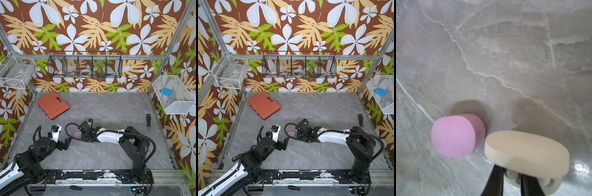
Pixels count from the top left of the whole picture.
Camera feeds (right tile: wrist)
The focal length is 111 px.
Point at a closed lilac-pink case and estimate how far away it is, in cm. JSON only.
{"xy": [457, 135], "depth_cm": 11.0}
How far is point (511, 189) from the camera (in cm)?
12.1
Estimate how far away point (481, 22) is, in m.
0.13
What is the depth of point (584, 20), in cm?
9.7
